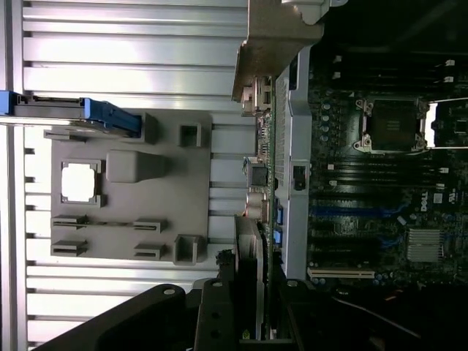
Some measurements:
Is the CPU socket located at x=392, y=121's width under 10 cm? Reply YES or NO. YES.
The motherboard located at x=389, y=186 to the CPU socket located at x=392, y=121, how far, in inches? Around 3.4 in.
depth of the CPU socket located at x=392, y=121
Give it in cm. Around 37.6 cm.
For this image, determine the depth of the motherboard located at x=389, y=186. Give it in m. Around 0.381 m.
